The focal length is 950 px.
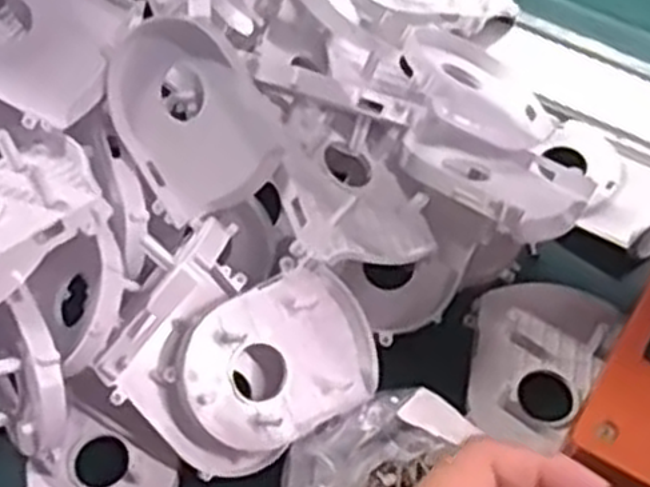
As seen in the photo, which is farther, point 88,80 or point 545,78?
point 545,78

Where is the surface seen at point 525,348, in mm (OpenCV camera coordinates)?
(87, 47, 426)

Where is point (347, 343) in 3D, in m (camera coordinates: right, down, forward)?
(0.009, 0.043, 0.410)

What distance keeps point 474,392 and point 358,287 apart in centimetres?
6.8

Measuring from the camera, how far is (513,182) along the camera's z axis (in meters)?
0.438

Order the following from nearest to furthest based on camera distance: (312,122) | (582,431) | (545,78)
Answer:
(582,431) < (312,122) < (545,78)

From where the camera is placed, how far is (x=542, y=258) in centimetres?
46.0

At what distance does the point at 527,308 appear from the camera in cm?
43.7

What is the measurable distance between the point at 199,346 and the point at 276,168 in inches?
3.17

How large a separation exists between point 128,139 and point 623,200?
237 millimetres

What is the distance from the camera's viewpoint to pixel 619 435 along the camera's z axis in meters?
0.345

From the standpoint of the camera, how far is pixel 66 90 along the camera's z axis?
1.329ft

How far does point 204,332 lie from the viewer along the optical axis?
0.386 metres

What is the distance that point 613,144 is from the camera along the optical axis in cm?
48.5

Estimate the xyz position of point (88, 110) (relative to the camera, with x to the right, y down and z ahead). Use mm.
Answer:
(-104, -58, 411)

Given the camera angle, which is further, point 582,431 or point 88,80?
point 88,80

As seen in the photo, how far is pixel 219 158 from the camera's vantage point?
0.406m

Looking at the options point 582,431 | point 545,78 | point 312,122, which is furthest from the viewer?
point 545,78

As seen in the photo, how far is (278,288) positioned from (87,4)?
14.9cm

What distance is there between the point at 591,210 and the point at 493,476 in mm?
209

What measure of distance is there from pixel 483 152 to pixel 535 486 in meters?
0.195

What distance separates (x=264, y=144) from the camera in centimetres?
39.6
